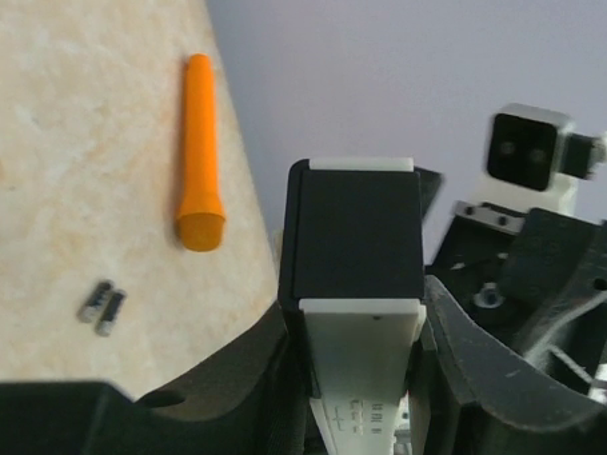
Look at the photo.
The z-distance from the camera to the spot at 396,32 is 0.768 meters.
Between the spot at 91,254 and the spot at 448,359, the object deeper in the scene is the spot at 91,254.
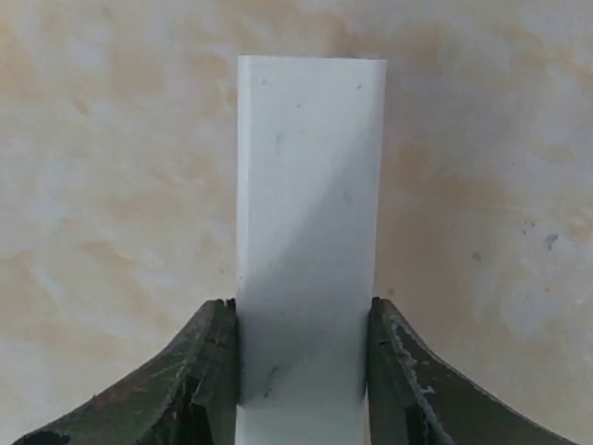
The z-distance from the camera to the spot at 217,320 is 0.127 meters.
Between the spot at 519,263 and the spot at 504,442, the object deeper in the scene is the spot at 519,263.
